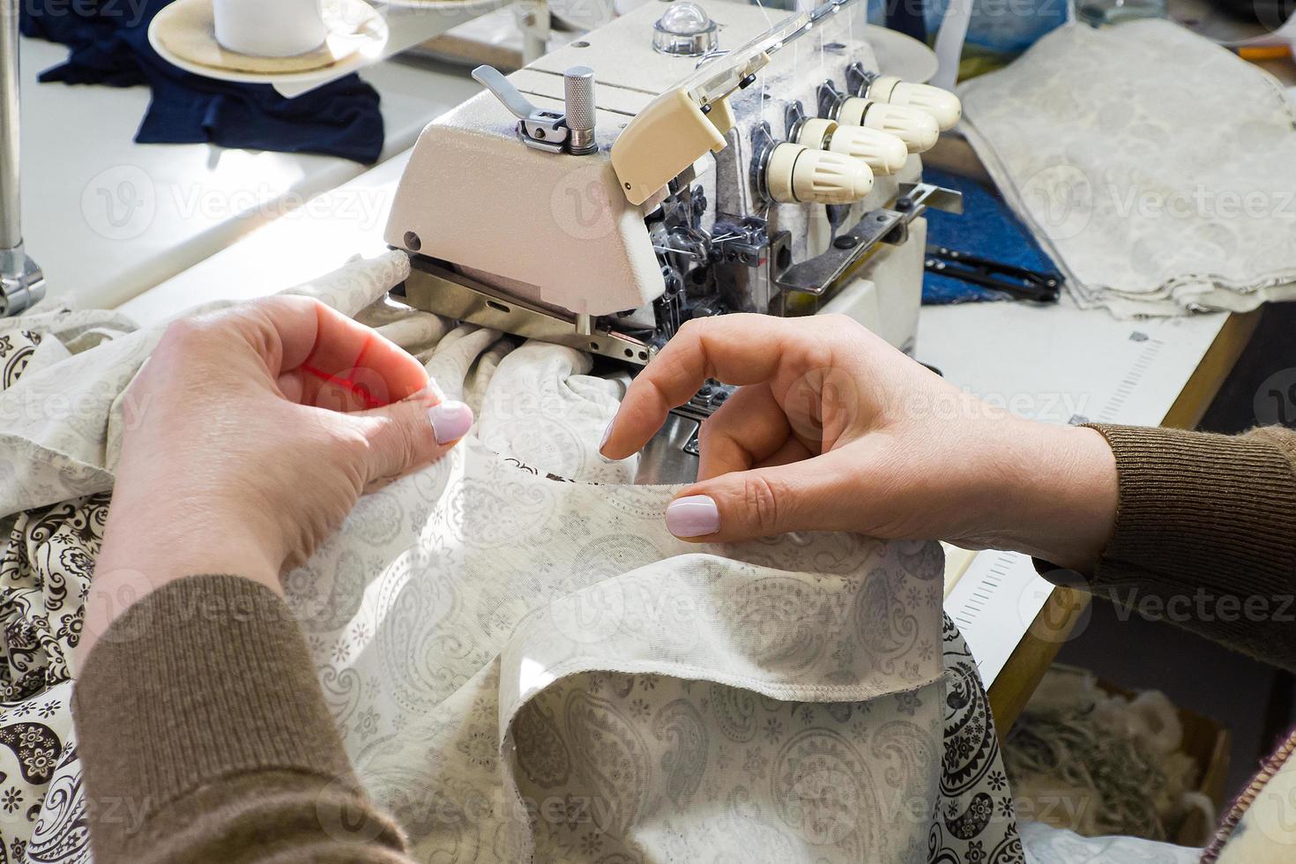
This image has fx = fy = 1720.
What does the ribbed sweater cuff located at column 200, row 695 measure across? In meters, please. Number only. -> 0.078
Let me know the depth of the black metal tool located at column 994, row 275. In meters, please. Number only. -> 0.999
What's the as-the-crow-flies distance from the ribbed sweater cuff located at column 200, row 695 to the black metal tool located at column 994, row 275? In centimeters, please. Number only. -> 59.6
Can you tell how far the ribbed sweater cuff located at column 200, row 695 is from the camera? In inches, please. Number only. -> 21.4
